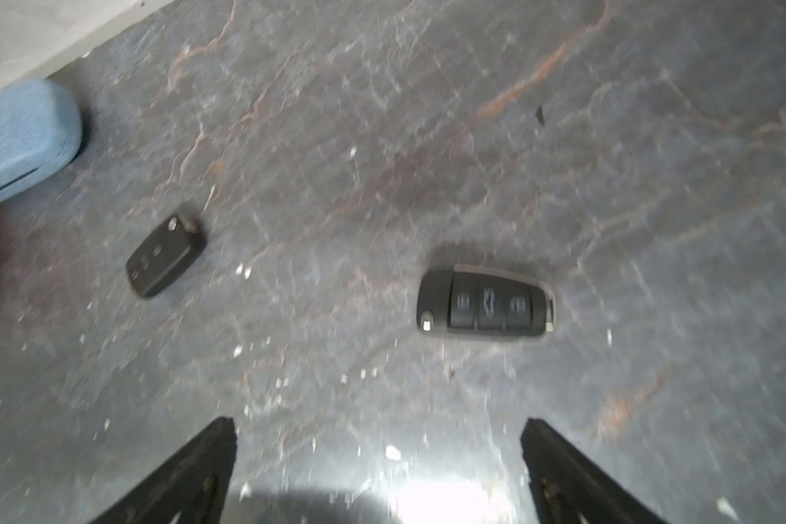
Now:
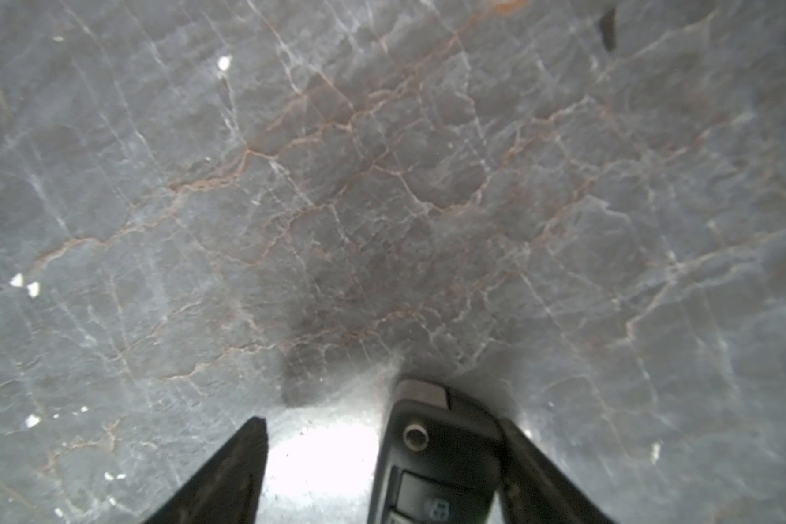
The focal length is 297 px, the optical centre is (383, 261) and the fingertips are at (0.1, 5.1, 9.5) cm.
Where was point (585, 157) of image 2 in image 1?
[538, 175]
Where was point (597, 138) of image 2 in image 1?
[543, 166]
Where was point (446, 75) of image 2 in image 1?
[462, 145]
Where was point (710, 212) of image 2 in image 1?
[611, 196]
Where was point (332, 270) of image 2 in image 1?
[409, 246]
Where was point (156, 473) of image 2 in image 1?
[307, 379]
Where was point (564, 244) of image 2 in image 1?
[534, 220]
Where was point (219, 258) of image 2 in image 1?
[348, 246]
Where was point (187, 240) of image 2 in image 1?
[331, 239]
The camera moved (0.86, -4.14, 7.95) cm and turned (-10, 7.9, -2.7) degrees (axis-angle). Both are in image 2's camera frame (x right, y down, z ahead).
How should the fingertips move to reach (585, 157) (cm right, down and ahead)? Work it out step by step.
Same point in image 1: (538, 175)
Lens distortion: small
Without the rotation = (538, 175) rotated by (10, -7.9, 2.7) degrees = (502, 129)
Disparity in x = 502 − 585 = -83 px
Pixels from centre = 502 − 383 = 119 px
Depth = (focal length × move right − pixels from centre × move ahead) / disparity = (297 × 0.86 − 119 × 7.95) / (-83) = (255.42 − 946.05) / (-83) = -690.63 / (-83) = 8.3 cm
Right of the camera ≈ 5.7 cm
Down from the camera ≈ -2.7 cm
From the fingertips = (right, down, depth) − fingertips = (5.7, -2.7, 8.3) − (0.1, 5.1, 9.5) = (5.6, -7.8, -1.2) cm
Would closing now pinch that exact spot? no
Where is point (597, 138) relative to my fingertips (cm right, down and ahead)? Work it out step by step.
Same point in image 1: (543, 166)
Lens distortion: small
Without the rotation = (543, 166) rotated by (10, -7.9, 2.7) degrees = (508, 120)
Disparity in x = 508 − 597 = -89 px
Pixels from centre = 508 − 383 = 125 px
Depth = (focal length × move right − pixels from centre × move ahead) / disparity = (297 × 0.86 − 125 × 7.95) / (-89) = (255.42 − 993.75) / (-89) = -738.33 / (-89) = 8.3 cm
Right of the camera ≈ 6.0 cm
Down from the camera ≈ -3.2 cm
From the fingertips = (right, down, depth) − fingertips = (6.0, -3.2, 8.3) − (0.1, 5.1, 9.5) = (5.9, -8.3, -1.2) cm
Would closing now pinch that exact spot? no
